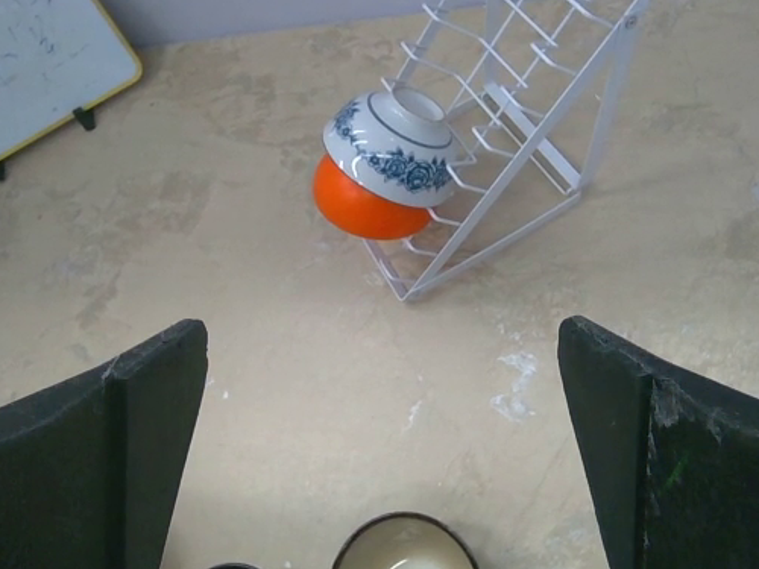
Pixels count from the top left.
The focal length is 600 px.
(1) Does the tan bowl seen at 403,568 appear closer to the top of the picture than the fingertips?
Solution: No.
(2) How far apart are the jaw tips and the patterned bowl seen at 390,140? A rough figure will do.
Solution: About 32 centimetres from the patterned bowl seen at 390,140.
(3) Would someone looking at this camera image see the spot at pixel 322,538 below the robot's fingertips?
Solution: Yes.
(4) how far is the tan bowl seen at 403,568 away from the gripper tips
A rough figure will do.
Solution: Something like 38 centimetres.
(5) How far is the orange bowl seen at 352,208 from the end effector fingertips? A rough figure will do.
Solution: I'd put it at 33 centimetres.
